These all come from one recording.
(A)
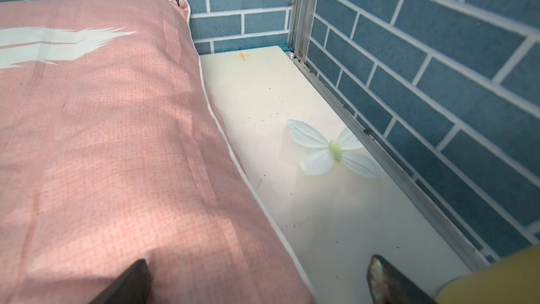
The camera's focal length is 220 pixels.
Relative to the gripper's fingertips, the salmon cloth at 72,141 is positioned 4.4 in left, 1.0 in up and 2.2 in forward.
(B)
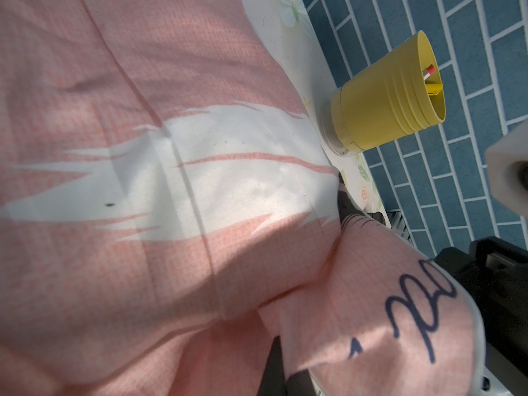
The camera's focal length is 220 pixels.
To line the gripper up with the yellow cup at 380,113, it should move 5.3 in right and 2.3 in up.
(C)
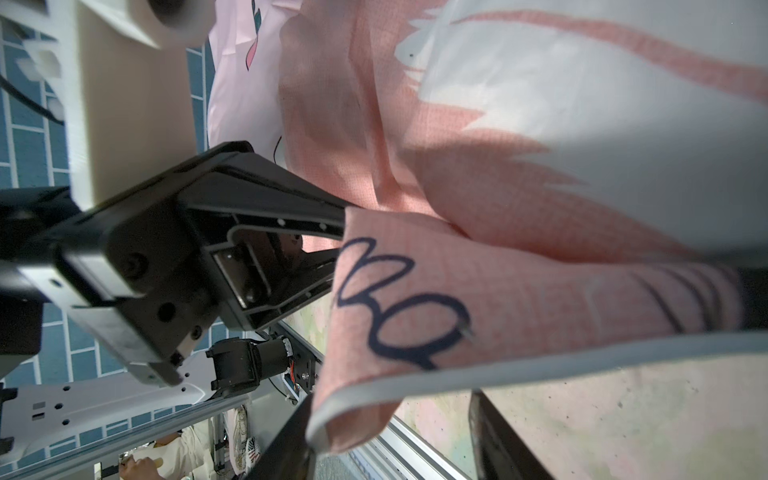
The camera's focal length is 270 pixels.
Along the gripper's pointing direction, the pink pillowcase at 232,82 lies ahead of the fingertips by 14.2 in.
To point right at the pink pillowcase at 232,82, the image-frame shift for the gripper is up.
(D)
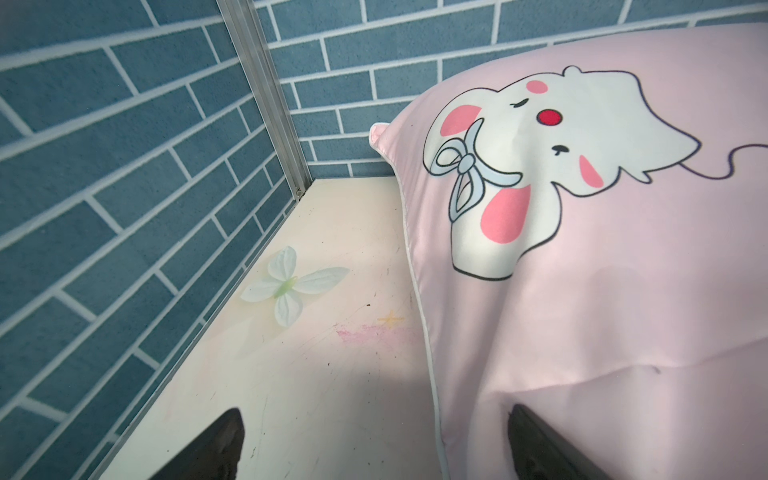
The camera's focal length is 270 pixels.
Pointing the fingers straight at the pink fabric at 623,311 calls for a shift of 3.2 in right and 1.3 in up.
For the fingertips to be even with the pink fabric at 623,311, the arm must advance 0.3 in.
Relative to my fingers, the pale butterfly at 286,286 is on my left.
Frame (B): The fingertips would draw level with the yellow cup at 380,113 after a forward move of 11.0 in.
